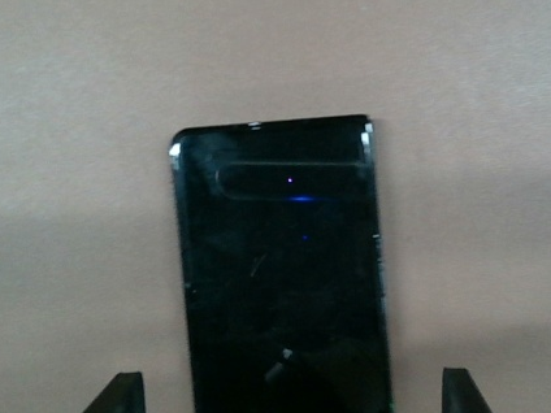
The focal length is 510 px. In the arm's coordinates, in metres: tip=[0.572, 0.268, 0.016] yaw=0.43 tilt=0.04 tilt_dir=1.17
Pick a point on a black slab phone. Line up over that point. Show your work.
Black slab phone: at (282, 316)
Going straight down, the gripper lands at: (297, 359)
Offset right in the image: about -0.005 m
Offset up in the image: about 0.015 m
Image right, in the arm's axes = (cos(yaw), sin(yaw)) = (cos(0.43), sin(0.43)) = (0.909, 0.417)
Image up, in the arm's axes = (-sin(yaw), cos(yaw)) = (-0.417, 0.909)
Move = offset right * image right + offset up * image up = -0.005 * (0.909, 0.417) + 0.015 * (-0.417, 0.909) = (-0.011, 0.012) m
Goal = tip + move = (0.572, 0.268) + (-0.011, 0.012) = (0.561, 0.280) m
Distance to move = sqrt((-0.011)^2 + 0.012^2) = 0.016 m
Lined up to begin with (within 0.02 m)? 0.016 < 0.02, so yes
